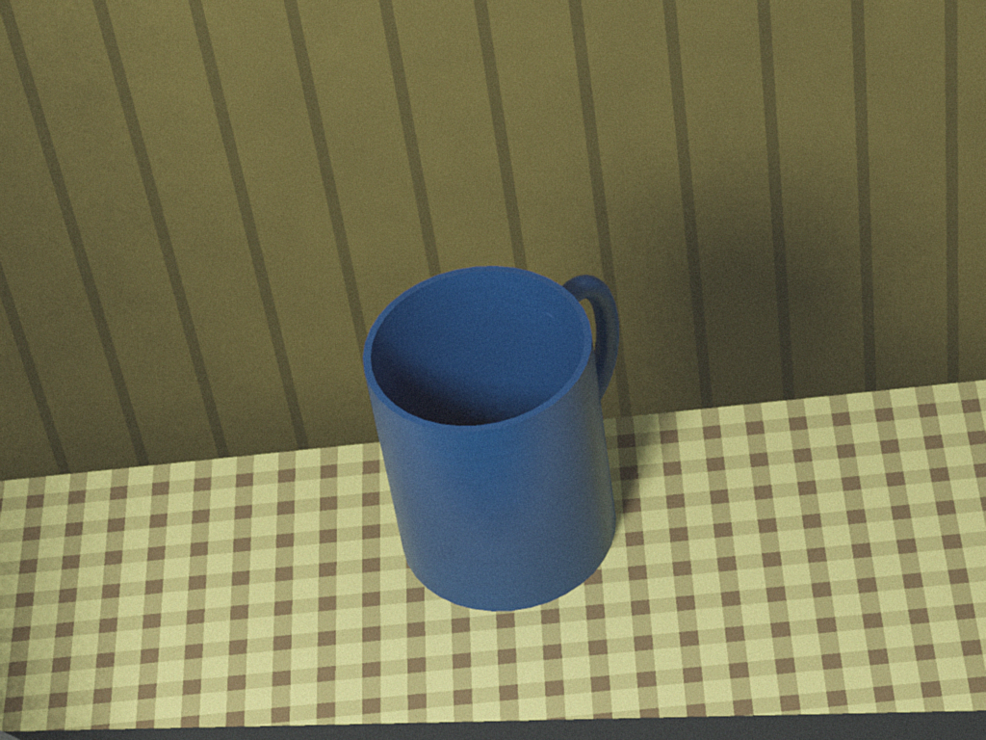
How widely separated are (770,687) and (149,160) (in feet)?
1.873

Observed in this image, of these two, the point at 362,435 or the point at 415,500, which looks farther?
the point at 362,435

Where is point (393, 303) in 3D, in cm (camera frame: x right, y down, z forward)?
(-4.0, -2.7, 117.4)

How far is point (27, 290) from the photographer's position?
5.408 ft

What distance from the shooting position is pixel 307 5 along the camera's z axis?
1507 mm

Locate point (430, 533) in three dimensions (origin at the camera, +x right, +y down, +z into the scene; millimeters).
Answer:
(-25, 66, 1177)

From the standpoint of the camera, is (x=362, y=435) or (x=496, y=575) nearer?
(x=496, y=575)

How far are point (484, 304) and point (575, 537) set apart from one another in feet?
0.336

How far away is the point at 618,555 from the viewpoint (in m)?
1.213

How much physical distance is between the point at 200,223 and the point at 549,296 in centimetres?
47.9

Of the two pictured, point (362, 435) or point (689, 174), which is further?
point (362, 435)

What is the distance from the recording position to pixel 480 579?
1.186 meters

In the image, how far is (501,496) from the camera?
1148 mm

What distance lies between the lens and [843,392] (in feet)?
5.673

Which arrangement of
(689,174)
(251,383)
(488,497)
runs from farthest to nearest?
(251,383), (689,174), (488,497)

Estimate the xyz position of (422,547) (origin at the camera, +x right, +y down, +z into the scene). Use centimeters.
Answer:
(-2.9, 7.3, 119.1)

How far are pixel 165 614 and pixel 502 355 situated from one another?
17.8cm

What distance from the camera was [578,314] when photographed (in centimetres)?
115.8

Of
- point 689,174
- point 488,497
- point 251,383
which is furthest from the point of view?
point 251,383

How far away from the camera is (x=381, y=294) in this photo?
5.443 ft

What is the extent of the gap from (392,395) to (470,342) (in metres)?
0.042

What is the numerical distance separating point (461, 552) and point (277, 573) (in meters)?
0.095

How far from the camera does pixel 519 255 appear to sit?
164.0 centimetres
